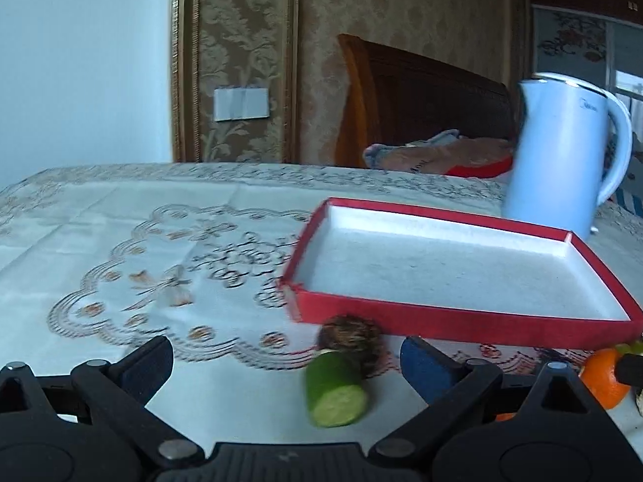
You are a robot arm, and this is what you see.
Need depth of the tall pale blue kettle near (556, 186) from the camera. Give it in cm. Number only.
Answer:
39.8
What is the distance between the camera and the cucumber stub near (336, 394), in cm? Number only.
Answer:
17.9
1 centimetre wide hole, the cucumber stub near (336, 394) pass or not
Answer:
no
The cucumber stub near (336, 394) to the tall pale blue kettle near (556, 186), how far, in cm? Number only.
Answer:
43.4
